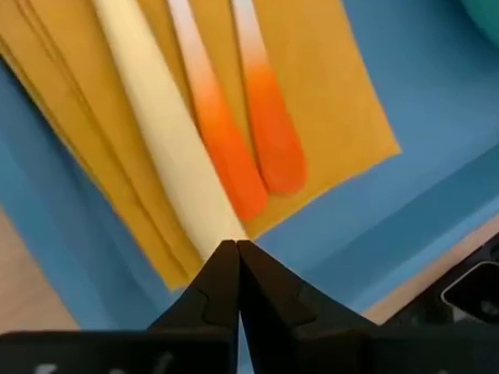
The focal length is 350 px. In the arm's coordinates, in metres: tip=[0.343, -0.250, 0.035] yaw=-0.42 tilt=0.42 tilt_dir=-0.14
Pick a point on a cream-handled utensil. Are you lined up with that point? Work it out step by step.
Cream-handled utensil: at (155, 121)
Going straight down, the gripper lands at: (209, 232)
Offset right in the image ~ -0.017 m
Offset up in the image ~ 0.040 m
Image right, in the arm's axes = (cos(yaw), sin(yaw)) = (cos(-0.42), sin(-0.42)) = (0.913, -0.408)
Image up, in the arm's axes = (-sin(yaw), cos(yaw)) = (0.408, 0.913)
Move = offset right * image right + offset up * image up = -0.017 * (0.913, -0.408) + 0.040 * (0.408, 0.913) = (0.001, 0.043) m
Goal = tip + move = (0.343, -0.250) + (0.001, 0.043) = (0.344, -0.207) m
Length of the move = sqrt(0.001**2 + 0.043**2) = 0.043 m
Lined up (within 0.02 m)? 0.043 >= 0.02, so no
